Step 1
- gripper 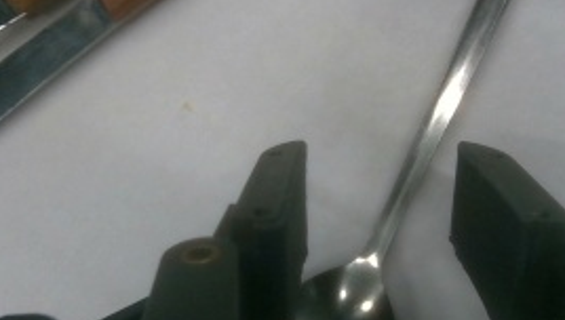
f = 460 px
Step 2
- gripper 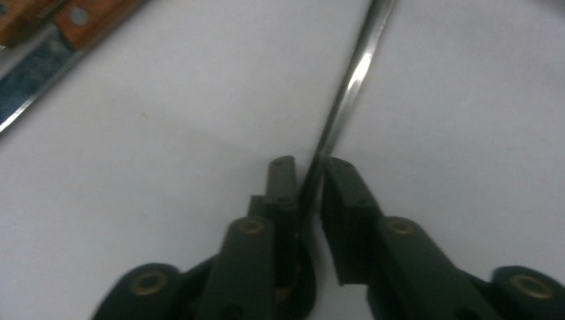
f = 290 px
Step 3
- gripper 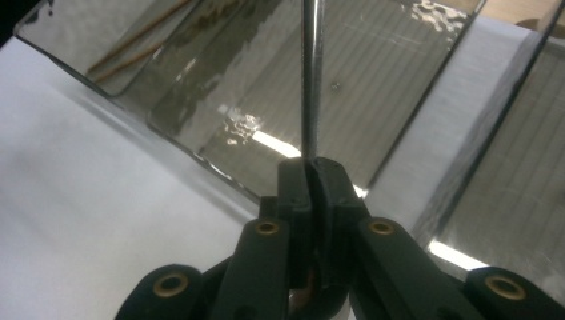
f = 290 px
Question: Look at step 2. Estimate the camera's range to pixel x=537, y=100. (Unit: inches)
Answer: Close to 4.1 inches.

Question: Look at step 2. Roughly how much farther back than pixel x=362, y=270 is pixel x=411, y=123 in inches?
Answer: 1.3 inches behind.

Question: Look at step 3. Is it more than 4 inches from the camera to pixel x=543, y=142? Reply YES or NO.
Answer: YES

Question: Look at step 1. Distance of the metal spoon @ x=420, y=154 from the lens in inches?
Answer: It's about 4.8 inches away.

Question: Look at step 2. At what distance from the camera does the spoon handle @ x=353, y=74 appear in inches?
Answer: 4.2 inches.

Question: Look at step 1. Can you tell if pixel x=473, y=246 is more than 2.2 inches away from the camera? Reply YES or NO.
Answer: YES

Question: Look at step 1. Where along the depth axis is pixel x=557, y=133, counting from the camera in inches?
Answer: About 4.5 inches.

